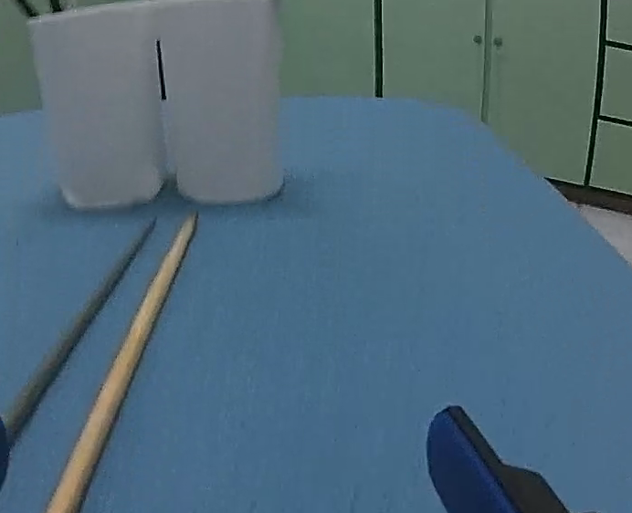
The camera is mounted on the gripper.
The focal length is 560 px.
- which one closer to camera, the white two-compartment utensil holder seen at (162, 102) or the grey metal chopstick seen at (85, 322)?
- The grey metal chopstick
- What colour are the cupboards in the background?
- Pale green
- Is the blue mat seen at (354, 354) more than 0.35 meters from where the picture was taken? Yes or no?
- No
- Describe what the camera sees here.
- Two thin sticks, one darker than the other, lie side by side on a blue surface, pointing towards a white holder with two rounded sections. Parts of the gripper show at the lower edges of the view. Behind the table is a row of pale green cabinets with dark gaps between some of them.
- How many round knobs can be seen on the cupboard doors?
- Two
